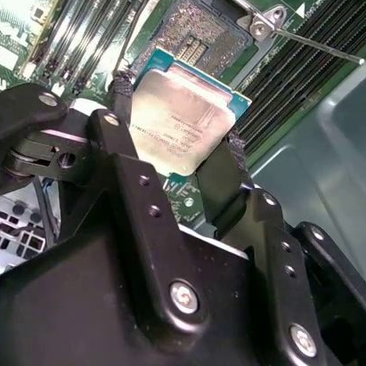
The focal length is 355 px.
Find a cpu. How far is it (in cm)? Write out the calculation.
Location: (182, 112)
Edges: (132, 93), (218, 144)
Span in pixels = √((218 − 132)² + (144 − 93)²) = 100 px
Physical span ≈ 4.2 cm
Depth = focal length × physical span ÷ span in pixels = 355 × 4.2 ÷ 100 = 14.9 cm
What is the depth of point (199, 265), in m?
0.08
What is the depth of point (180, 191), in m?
0.28
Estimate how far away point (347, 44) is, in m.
0.21
